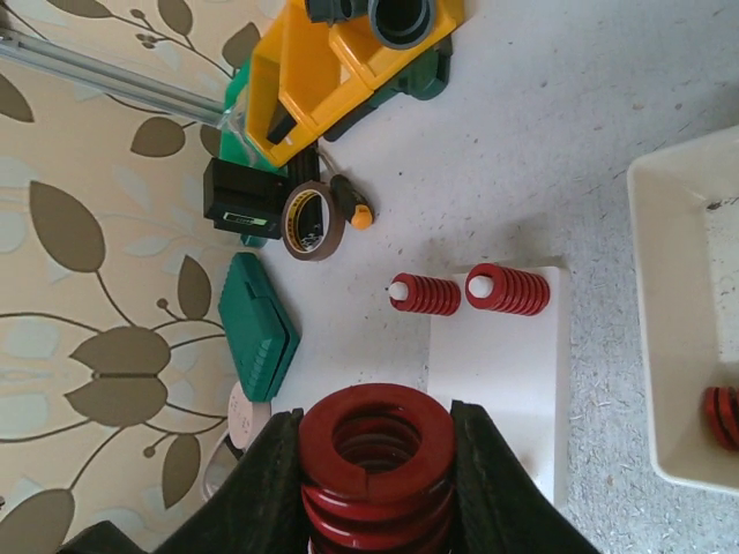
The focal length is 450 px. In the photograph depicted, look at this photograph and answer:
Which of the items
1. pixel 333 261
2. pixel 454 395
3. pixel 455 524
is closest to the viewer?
pixel 455 524

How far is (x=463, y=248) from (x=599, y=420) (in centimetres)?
17.0

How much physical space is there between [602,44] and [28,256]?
739 millimetres

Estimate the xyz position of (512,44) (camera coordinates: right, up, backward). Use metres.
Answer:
(0.122, 0.193, -0.371)

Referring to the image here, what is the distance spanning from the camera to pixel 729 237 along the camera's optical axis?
234mm

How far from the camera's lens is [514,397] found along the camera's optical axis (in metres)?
0.312

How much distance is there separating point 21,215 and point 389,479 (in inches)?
29.97

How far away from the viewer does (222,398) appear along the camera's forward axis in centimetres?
76.5

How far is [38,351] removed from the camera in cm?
62.6

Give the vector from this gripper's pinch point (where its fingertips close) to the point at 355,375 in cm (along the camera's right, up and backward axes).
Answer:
(-1.3, -7.7, -39.8)

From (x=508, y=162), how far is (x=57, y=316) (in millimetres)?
650

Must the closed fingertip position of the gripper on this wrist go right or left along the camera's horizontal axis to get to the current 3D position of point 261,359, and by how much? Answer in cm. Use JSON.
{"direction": "left", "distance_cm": 13.9}

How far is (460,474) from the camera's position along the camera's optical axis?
0.080 meters

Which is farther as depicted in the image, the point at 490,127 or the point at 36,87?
the point at 36,87

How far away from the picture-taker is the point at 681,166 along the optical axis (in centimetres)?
20.7

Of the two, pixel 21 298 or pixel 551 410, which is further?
pixel 21 298

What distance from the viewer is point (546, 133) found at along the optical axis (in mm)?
335

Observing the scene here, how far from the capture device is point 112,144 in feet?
2.370

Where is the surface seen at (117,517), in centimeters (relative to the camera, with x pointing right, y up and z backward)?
(-37.0, -36.0, -65.8)

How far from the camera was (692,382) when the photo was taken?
21.1cm

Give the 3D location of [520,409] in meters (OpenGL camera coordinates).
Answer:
(0.106, -0.092, -0.308)

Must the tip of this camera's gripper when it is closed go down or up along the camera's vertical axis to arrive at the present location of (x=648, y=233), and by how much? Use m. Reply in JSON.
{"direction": "up", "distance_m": 0.053}

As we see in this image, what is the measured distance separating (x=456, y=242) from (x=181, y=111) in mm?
623

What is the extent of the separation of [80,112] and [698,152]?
0.812 metres

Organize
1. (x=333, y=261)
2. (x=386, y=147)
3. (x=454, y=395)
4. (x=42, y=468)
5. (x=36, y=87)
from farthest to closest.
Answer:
1. (x=36, y=87)
2. (x=42, y=468)
3. (x=333, y=261)
4. (x=386, y=147)
5. (x=454, y=395)

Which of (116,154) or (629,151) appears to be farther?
(116,154)

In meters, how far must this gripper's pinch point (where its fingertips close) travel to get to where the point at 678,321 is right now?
0.190
